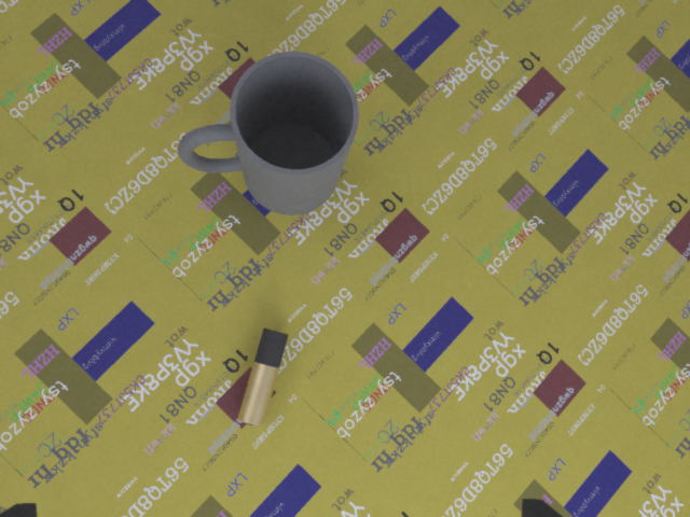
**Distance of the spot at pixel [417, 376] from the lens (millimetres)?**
The spot at pixel [417, 376] has a depth from the camera of 432 millimetres.

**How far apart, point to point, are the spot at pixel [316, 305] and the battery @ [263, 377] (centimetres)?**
Measured in 3D, the distance from the spot at pixel [316, 305] to the battery @ [263, 377] is 7 centimetres.

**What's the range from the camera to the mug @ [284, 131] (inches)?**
The depth of the mug @ [284, 131] is 17 inches.

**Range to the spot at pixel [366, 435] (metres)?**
The distance from the camera to the spot at pixel [366, 435] is 0.42 metres.

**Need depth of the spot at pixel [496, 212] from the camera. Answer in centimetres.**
The range from the camera to the spot at pixel [496, 212] is 45 centimetres.

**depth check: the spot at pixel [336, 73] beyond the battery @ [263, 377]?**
no

